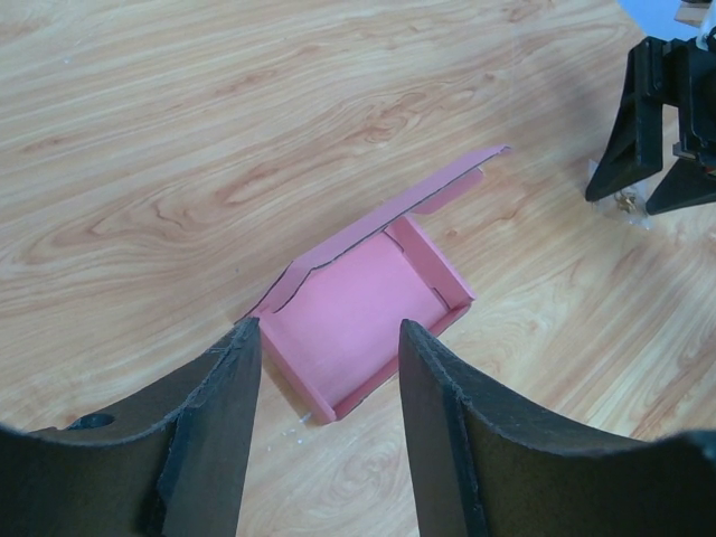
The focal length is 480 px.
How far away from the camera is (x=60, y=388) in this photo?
24.5 cm

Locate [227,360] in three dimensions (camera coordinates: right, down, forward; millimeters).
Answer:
(-28, 20, 104)

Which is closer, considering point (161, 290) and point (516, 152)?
point (161, 290)

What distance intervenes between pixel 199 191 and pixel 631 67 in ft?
1.119

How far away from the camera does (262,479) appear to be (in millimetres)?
262

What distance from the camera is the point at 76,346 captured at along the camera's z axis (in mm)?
256

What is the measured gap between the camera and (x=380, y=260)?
341mm

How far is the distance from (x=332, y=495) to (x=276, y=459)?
1.49 inches

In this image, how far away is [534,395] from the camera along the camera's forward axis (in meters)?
0.339

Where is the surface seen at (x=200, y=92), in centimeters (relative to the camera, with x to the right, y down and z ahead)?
(-11.5, -12.8, 34.6)

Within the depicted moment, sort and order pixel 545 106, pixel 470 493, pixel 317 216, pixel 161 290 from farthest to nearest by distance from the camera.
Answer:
1. pixel 545 106
2. pixel 317 216
3. pixel 161 290
4. pixel 470 493

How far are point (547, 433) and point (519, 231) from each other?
13.55 inches

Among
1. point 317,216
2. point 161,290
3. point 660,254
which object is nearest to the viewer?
point 161,290

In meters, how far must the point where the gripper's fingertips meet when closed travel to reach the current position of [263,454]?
0.152

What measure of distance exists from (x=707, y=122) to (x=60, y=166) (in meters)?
0.434

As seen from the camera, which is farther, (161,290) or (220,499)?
(161,290)

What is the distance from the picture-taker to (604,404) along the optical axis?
1.166 ft

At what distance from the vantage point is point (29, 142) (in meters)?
0.290

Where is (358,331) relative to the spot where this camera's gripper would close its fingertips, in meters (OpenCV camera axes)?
(0.009, 0.022, 0.166)

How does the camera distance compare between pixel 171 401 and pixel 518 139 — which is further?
pixel 518 139

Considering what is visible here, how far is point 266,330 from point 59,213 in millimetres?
143

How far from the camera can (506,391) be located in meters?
0.096

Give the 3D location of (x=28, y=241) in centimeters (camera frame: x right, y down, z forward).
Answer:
(-19.1, -1.6, 26.8)

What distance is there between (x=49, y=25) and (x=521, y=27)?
43.1cm

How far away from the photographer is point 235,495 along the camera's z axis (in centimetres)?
10.8

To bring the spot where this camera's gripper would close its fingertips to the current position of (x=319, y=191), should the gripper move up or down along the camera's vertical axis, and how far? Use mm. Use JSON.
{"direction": "up", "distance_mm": 74}

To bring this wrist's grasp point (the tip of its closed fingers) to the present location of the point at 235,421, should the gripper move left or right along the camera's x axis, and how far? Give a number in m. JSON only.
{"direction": "left", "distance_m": 0.018}
